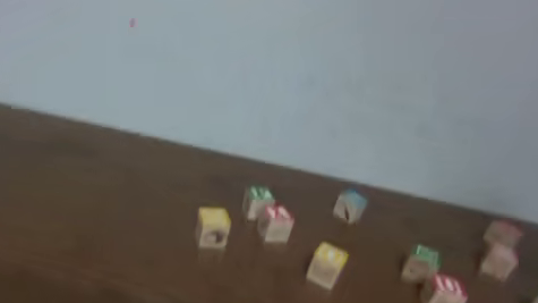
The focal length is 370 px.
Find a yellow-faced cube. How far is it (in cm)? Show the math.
Location: (214, 221)
Edges: (213, 208), (213, 247)
Span in the image = 247 - 208 = 39 px
Real span ≈ 4.2 cm
Distance from the camera = focal length · real span / span in the image = 370 · 4.2 / 39 = 39.8 cm
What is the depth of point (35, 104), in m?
0.598
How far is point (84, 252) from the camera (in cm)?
34.6
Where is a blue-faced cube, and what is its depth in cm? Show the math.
Location: (350, 204)
Edges: (343, 219), (357, 191)
Span in the image = √((357 - 343)² + (219 - 191)²) = 31 px
Real span ≈ 4.2 cm
Distance from the camera = focal length · real span / span in the image = 370 · 4.2 / 31 = 50.1 cm
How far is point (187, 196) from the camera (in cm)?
47.3
